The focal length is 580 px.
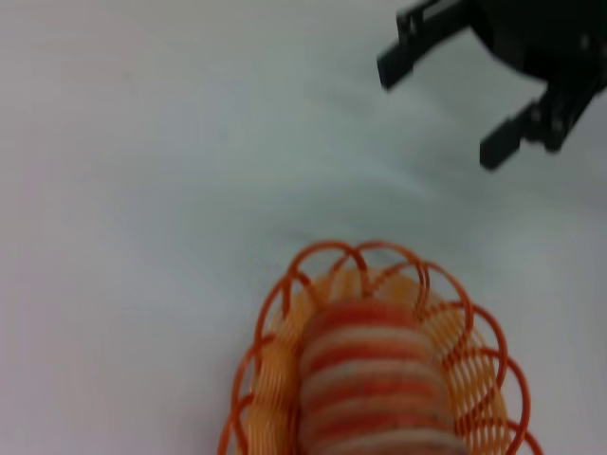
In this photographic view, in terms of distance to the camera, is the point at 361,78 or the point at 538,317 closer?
the point at 538,317

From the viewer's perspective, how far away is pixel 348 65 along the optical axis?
1.305 ft

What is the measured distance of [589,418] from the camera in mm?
277

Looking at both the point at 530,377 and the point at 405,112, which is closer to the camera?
the point at 530,377

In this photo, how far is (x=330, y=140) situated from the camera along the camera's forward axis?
1.176 feet

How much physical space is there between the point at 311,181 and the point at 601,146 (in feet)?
0.639

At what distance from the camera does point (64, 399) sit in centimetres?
25.8

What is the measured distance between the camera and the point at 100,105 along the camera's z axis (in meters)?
0.355

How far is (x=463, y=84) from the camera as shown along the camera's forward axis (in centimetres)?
39.8

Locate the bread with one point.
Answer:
[373,379]

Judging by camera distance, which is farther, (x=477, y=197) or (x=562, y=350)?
(x=477, y=197)

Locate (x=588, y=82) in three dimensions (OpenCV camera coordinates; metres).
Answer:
(0.109, -0.055, 0.218)

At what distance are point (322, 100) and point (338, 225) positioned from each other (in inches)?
3.87

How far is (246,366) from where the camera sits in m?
0.263

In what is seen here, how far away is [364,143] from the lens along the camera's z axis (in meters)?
0.360

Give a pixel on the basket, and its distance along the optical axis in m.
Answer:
[270,370], 0.241 m

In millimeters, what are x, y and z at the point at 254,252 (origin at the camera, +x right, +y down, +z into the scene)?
(-23, 12, 309)

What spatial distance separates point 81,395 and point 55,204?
10.8cm

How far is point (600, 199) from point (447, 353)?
0.544ft
